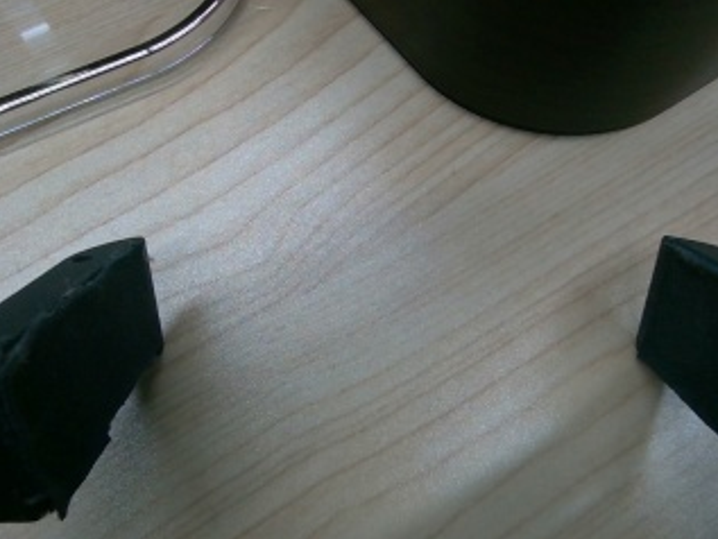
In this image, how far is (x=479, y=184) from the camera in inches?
4.51

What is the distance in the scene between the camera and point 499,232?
0.360 ft

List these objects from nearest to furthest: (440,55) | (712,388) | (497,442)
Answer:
(712,388) → (497,442) → (440,55)

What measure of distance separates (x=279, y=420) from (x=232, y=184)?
5.4cm

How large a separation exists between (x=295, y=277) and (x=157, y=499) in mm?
49

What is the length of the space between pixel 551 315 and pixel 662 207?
4.0 cm

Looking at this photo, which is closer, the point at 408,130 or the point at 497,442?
the point at 497,442

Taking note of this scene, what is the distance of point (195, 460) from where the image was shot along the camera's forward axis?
91 millimetres

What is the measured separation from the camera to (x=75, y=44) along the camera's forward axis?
13.1 cm

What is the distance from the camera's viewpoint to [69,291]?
6.6cm

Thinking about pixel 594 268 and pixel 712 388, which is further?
pixel 594 268

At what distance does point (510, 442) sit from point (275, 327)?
0.051m

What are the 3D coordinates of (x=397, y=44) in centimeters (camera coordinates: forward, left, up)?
(12.7, -1.0, 5.8)

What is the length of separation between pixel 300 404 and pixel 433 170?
61 mm

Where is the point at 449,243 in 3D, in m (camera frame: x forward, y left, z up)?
(0.109, -0.020, 0.006)

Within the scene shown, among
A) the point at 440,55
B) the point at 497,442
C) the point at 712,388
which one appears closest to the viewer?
the point at 712,388

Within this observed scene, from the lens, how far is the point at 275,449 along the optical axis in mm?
92

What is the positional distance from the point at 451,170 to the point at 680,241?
2.03 inches

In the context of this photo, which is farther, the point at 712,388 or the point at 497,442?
the point at 497,442

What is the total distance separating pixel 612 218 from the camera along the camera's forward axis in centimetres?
11.1

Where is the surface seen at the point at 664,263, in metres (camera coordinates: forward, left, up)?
(0.079, -0.050, 0.001)

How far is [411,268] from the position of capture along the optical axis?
106mm

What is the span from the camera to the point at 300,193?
113 millimetres
